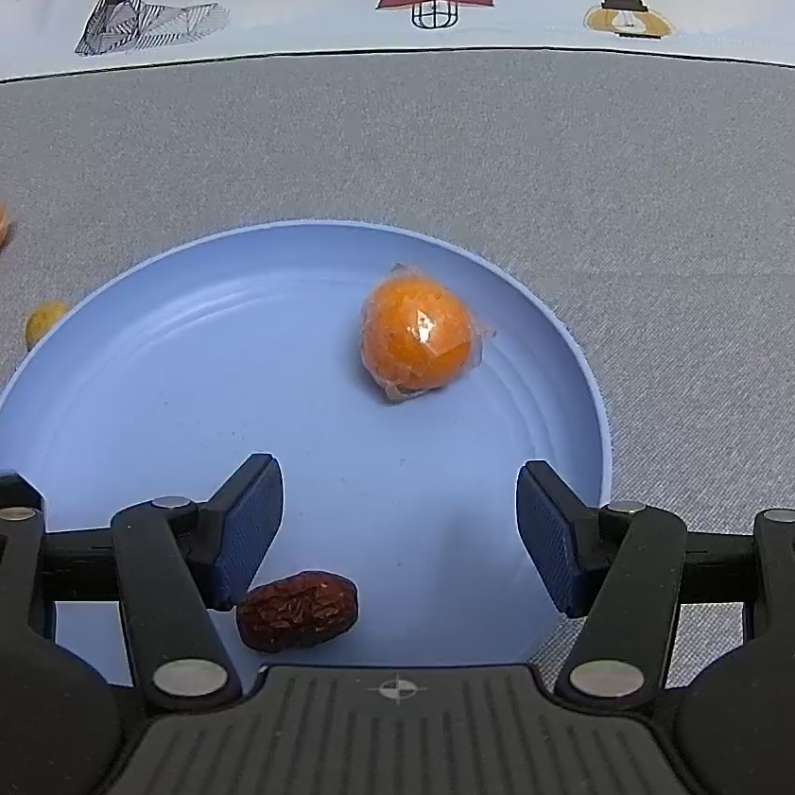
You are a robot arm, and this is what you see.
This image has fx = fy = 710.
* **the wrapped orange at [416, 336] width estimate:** 38 mm
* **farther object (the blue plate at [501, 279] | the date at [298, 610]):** The blue plate
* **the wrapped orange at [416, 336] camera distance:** 226 mm
